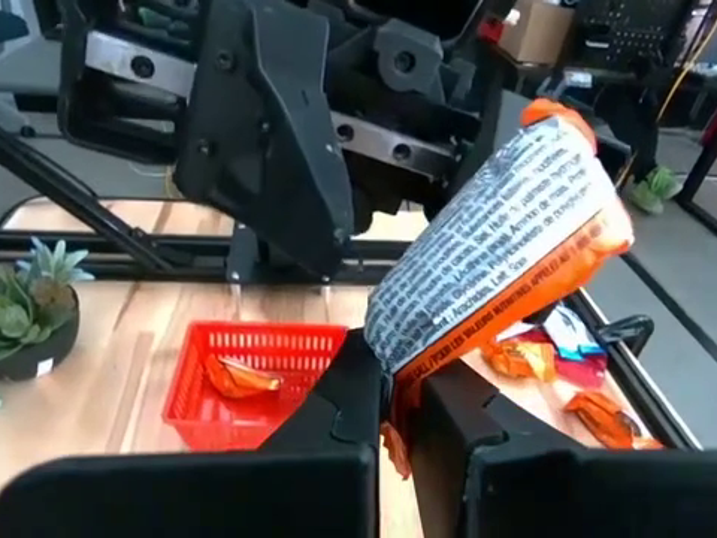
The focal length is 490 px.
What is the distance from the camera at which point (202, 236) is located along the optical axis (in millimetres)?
626

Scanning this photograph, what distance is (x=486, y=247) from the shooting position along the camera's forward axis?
8.5 centimetres

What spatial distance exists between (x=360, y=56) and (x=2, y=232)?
604 millimetres

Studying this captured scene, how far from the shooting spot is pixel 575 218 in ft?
0.264

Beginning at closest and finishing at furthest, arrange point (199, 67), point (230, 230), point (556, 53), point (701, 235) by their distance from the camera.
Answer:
1. point (199, 67)
2. point (230, 230)
3. point (556, 53)
4. point (701, 235)

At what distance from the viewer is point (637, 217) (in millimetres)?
2761

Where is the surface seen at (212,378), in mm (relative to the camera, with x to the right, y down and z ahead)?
(-136, 103, 452)

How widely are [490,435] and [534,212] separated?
0.039 metres

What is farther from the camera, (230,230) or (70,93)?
(230,230)

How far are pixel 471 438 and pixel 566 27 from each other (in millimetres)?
2406

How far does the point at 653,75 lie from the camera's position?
2052mm

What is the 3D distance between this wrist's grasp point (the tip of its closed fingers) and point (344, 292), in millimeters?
490

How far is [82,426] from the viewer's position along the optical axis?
414 mm

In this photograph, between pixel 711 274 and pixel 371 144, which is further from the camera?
pixel 711 274

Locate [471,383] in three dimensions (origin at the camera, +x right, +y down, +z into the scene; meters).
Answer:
(0.018, 0.019, 0.079)

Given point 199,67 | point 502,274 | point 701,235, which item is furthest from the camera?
point 701,235

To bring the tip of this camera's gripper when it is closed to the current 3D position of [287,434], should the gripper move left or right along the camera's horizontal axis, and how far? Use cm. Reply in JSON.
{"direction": "left", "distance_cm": 1.9}

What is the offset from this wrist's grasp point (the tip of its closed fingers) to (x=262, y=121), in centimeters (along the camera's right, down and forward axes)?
(-3.6, -5.8, 2.1)

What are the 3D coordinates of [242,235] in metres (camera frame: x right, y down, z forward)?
(-0.150, -0.043, 0.629)

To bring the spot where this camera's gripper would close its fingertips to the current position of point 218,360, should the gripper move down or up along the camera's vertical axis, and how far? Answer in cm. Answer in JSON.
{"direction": "down", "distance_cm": 6.9}

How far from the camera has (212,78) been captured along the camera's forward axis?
0.125 m

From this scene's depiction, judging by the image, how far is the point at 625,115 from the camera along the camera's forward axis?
244.7cm

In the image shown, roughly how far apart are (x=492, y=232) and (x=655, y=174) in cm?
329.0

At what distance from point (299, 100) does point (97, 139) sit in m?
0.076

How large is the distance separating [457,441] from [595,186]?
4.8 centimetres

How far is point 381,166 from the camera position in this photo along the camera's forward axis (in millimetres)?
166

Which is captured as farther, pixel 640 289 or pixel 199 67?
pixel 640 289
